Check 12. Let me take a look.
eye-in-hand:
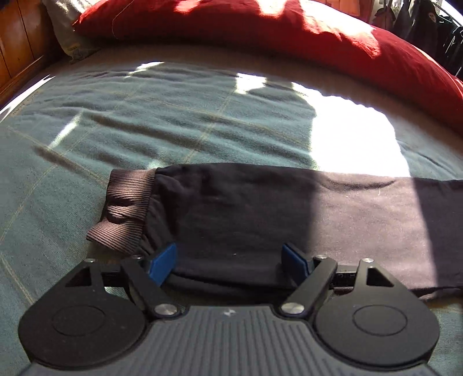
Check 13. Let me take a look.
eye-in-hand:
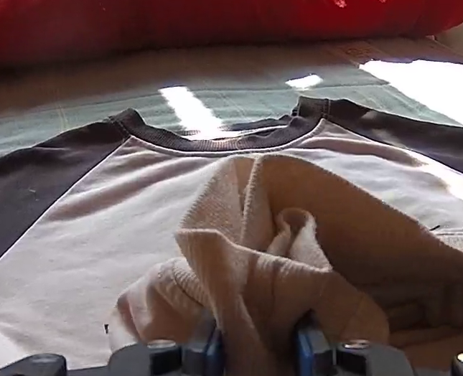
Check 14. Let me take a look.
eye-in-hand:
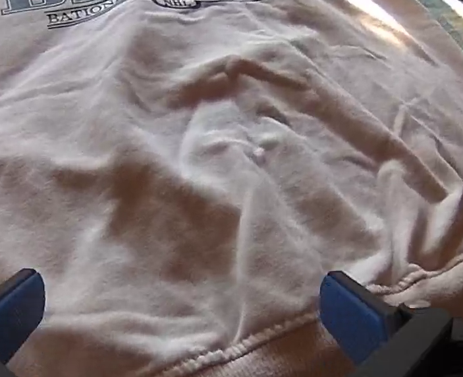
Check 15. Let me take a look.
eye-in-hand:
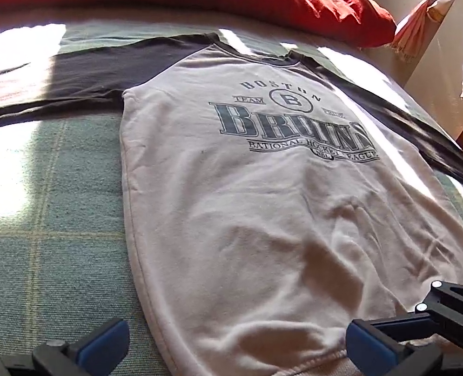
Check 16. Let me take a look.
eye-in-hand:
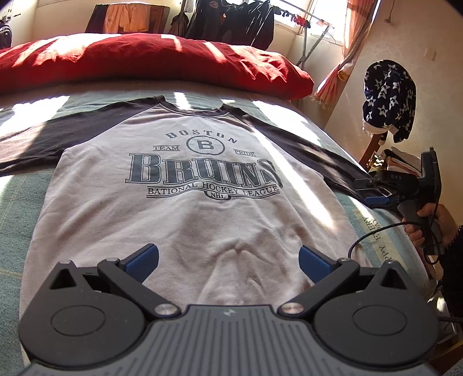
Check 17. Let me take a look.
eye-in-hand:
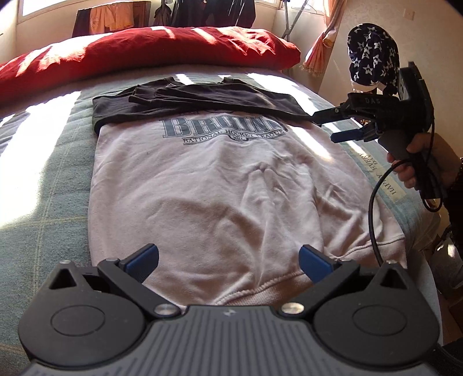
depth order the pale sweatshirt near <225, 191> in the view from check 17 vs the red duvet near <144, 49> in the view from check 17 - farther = red duvet
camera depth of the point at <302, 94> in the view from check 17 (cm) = 63
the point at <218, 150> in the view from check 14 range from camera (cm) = 23
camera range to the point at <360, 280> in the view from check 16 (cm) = 7
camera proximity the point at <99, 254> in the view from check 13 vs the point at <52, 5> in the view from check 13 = point at <99, 254> in the view from check 13
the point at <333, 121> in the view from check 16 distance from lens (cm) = 169
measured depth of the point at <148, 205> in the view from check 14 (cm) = 21
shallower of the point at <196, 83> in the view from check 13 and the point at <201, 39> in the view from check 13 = point at <196, 83> in the view from check 13
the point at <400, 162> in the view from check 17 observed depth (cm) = 20
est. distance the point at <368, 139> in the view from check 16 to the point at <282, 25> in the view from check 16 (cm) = 179
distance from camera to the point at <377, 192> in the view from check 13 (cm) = 35
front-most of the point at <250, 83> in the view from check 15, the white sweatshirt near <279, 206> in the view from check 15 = white sweatshirt near <279, 206> in the view from check 15
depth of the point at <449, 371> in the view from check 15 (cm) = 7
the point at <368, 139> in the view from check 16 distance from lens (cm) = 137
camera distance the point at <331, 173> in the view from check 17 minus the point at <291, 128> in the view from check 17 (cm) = -8
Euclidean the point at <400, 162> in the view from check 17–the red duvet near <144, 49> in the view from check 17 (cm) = 76
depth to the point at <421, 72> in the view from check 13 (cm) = 65
